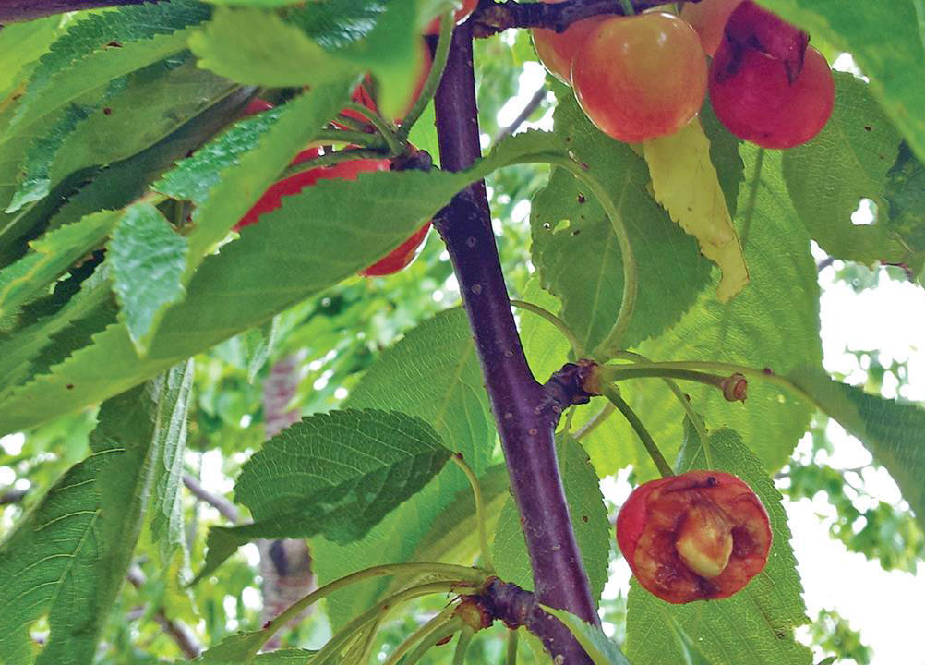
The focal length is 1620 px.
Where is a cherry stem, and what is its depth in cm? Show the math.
Position in the image: (371, 574)
Edges: (262, 631), (484, 572)
Size in pixels = √((484 − 262)² + (631 − 572)²) = 230 px
True size ≈ 3.3 cm
Depth = focal length × true size / size in pixels = 1620 × 3.3 / 230 = 23.2 cm
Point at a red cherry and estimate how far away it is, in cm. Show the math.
Position in the image: (694, 536)
Edges: (618, 538), (770, 534)
Size in pixels = √((770 − 618)² + (538 − 534)²) = 152 px
True size ≈ 2.1 cm
Depth = focal length × true size / size in pixels = 1620 × 2.1 / 152 = 22.4 cm
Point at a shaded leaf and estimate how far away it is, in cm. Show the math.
Position in the image: (596, 240)
Edges: (556, 107), (648, 337)
Size in pixels = √((648 − 556)² + (337 − 107)²) = 248 px
True size ≈ 4.0 cm
Depth = focal length × true size / size in pixels = 1620 × 4.0 / 248 = 26.1 cm
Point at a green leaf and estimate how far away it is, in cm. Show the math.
Position in the image: (741, 333)
Edges: (652, 472), (777, 155)
Size in pixels = √((777 − 652)² + (472 − 155)²) = 341 px
True size ≈ 6.0 cm
Depth = focal length × true size / size in pixels = 1620 × 6.0 / 341 = 28.5 cm
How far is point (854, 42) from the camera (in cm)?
15.7
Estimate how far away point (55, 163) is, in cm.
20.6
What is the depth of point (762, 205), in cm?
28.8
